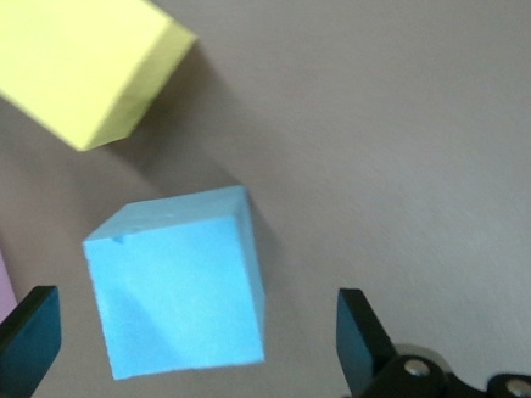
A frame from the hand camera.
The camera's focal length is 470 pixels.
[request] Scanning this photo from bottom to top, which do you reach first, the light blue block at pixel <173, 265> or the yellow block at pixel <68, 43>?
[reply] The light blue block.
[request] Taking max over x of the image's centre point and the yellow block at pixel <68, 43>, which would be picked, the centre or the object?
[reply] The centre.
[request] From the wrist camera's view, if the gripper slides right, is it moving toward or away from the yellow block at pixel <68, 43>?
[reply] Away from.
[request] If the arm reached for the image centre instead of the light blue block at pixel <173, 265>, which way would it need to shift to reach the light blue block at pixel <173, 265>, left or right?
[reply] Left.
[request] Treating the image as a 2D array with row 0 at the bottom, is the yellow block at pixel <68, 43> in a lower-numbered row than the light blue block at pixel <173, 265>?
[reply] No.
